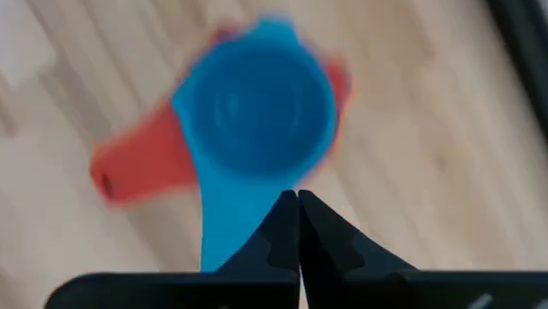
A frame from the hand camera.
How far back from the lens is the spot at pixel (302, 81)?
(A) 2.0 cm (B) 16.3 cm (C) 4.0 cm (D) 8.1 cm
Answer:
(B)
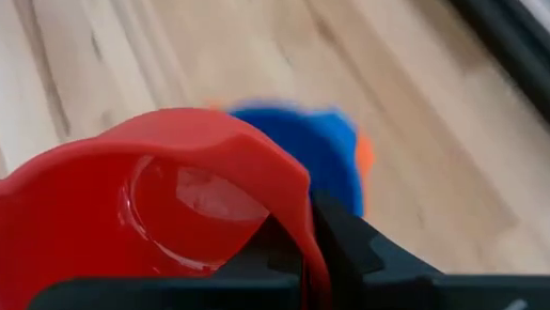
How far back from the lens is the spot at pixel (29, 122)?
(A) 23.6 cm (B) 39.1 cm
Answer:
(A)
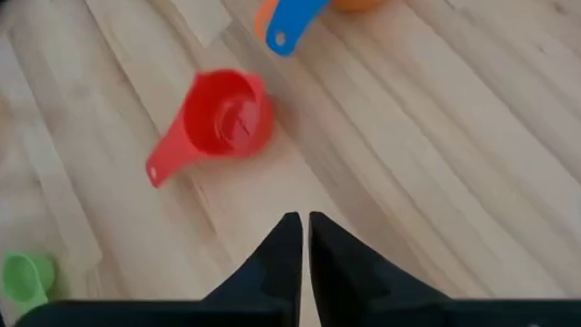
How far back from the lens is the spot at pixel (162, 124)?
(A) 54.0 cm (B) 36.9 cm
Answer:
(B)
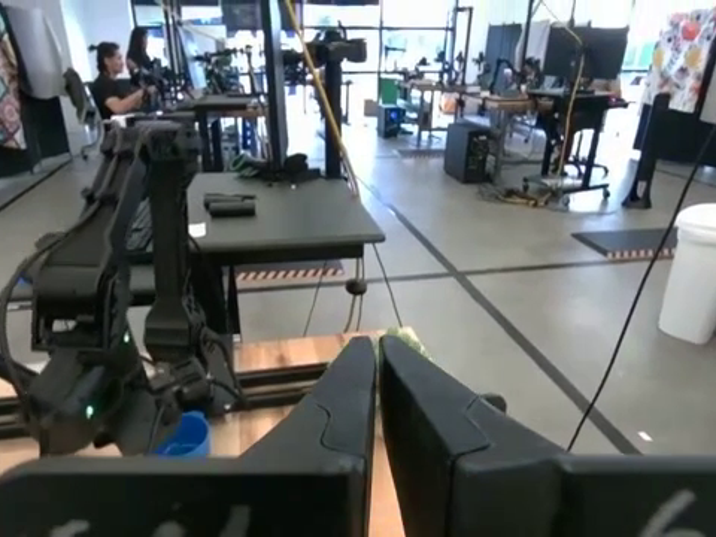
How far back from the lens is the spot at pixel (433, 325)?
(A) 371.0 cm (B) 263.8 cm
Answer:
(B)
